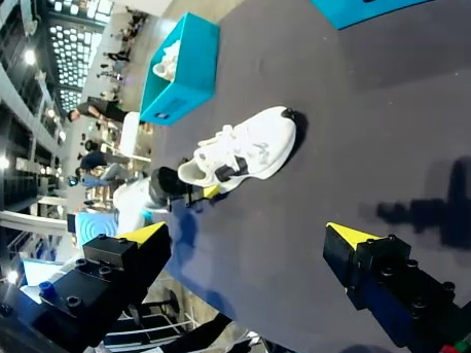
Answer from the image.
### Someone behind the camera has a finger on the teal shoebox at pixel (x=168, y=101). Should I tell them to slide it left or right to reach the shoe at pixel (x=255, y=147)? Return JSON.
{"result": "right"}

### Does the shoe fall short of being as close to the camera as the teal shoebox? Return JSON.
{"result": "no"}

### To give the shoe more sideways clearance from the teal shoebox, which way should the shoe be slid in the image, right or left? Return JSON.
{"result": "right"}

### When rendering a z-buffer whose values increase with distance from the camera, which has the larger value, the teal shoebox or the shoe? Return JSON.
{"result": "the teal shoebox"}

